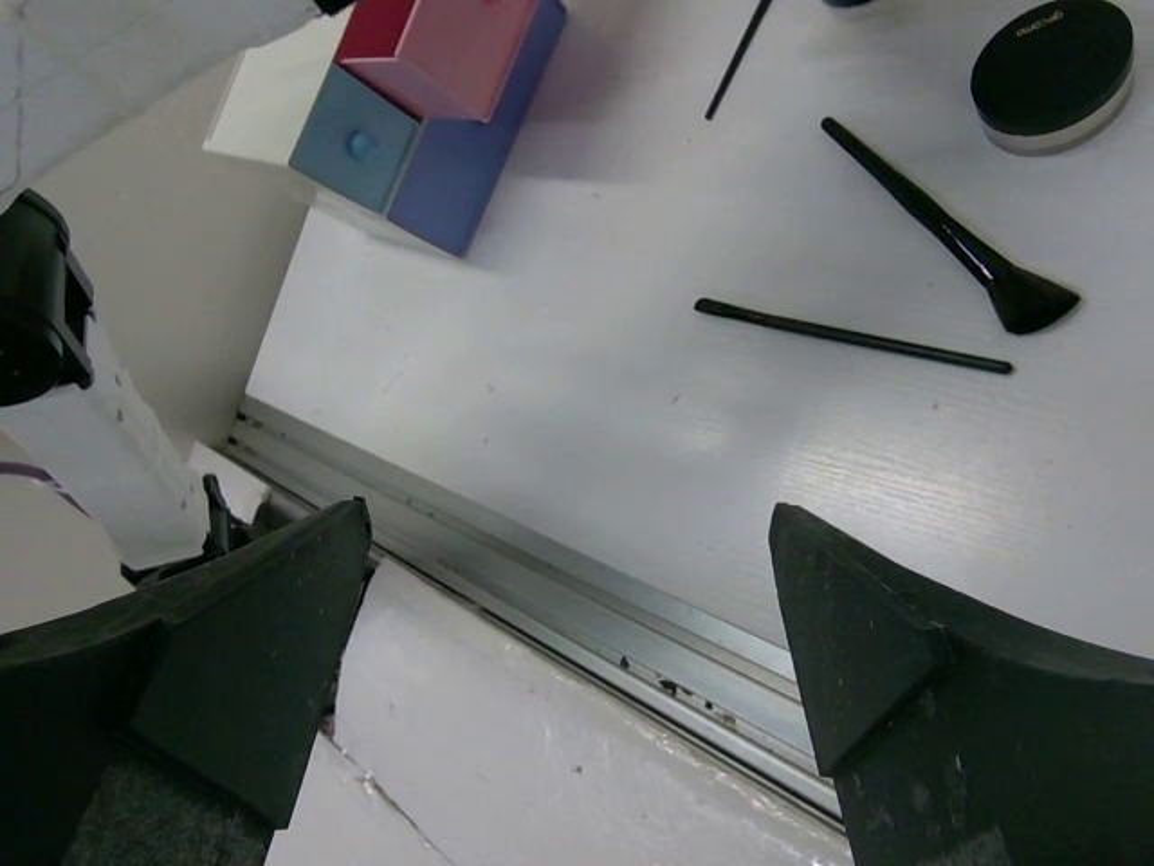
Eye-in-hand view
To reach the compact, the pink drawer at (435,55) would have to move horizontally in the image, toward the right.
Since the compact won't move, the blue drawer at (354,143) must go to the right in the image to meet it.
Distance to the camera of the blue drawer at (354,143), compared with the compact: farther.
